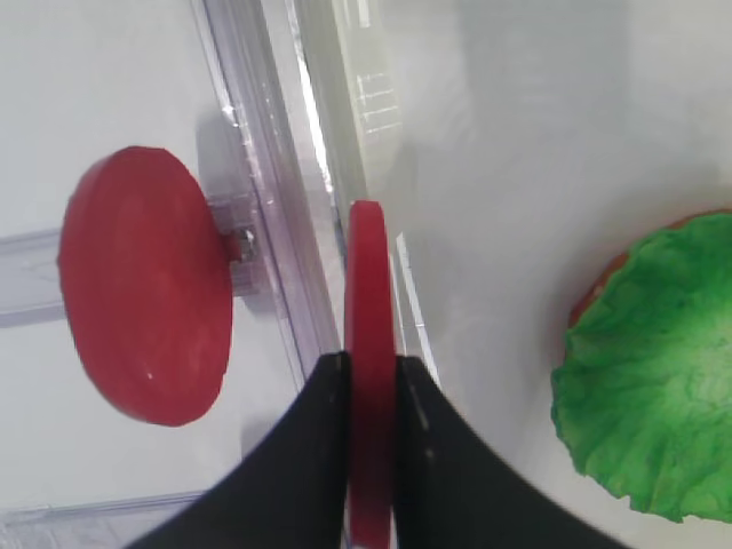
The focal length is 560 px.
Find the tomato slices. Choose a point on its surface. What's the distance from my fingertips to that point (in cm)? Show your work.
Where the fingertips would meet: pixel (372, 379), depth ≈ 12.1 cm
Tomato slices: pixel (144, 301), depth ≈ 14.4 cm
Ahead = object depth − fingertip depth = 14.4 − 12.1 = 2.3 cm
Right of the fingertips ≈ -5.8 cm
Down from the fingertips ≈ -1.5 cm
Straight-line distance = √(ahead² + right² + down²) = √(2.3² + (-5.8)² + (-1.5)²) = 6.4 cm
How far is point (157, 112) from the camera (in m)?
0.195
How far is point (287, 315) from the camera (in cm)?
21.7
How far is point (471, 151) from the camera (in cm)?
19.1
